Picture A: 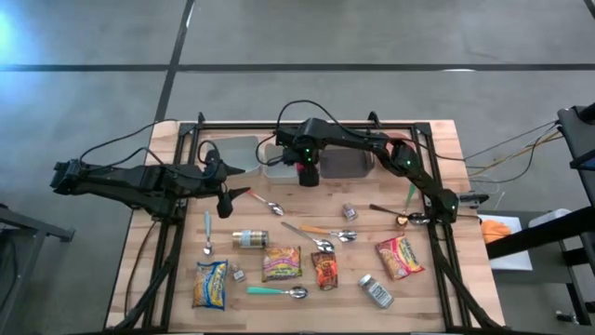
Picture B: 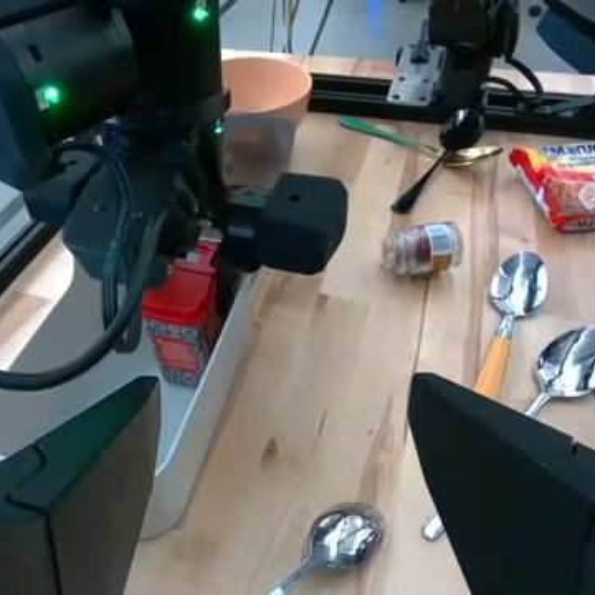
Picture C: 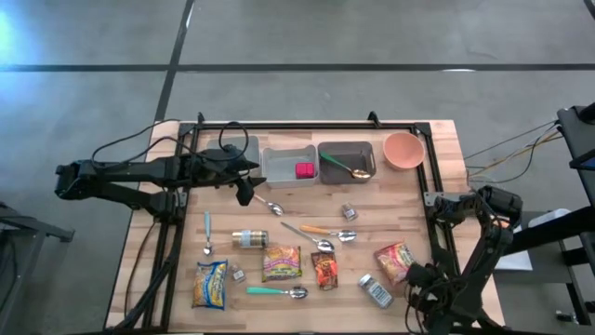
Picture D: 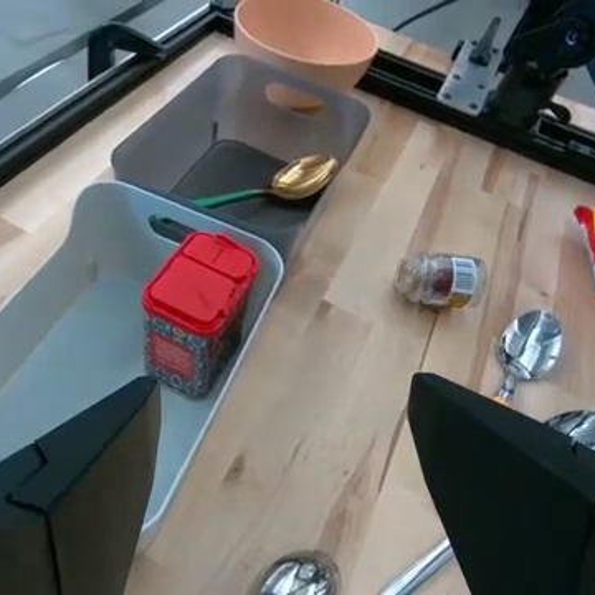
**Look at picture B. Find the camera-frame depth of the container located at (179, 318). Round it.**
About 0.33 metres.

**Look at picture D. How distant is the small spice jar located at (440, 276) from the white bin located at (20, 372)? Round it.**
About 0.31 metres.

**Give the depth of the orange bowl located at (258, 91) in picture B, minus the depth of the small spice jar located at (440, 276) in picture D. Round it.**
0.25 metres.

